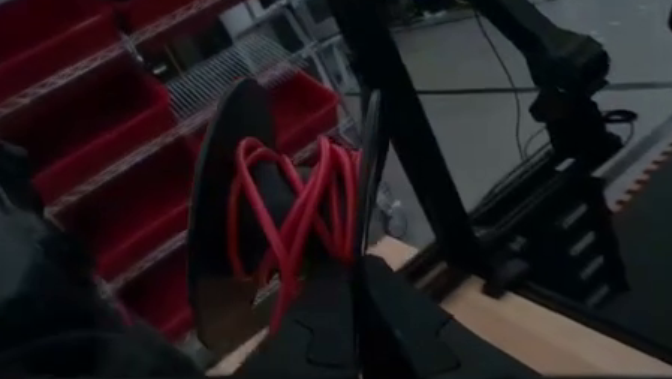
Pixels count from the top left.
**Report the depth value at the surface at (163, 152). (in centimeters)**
Estimated at 171 cm.

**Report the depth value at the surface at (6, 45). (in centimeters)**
Estimated at 158 cm.

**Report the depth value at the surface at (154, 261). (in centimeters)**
Estimated at 172 cm.

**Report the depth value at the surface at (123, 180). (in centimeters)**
Estimated at 169 cm.

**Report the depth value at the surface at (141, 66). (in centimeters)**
Estimated at 162 cm.

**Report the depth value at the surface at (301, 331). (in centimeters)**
Estimated at 7 cm.

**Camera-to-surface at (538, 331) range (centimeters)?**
Somewhere near 47 cm.

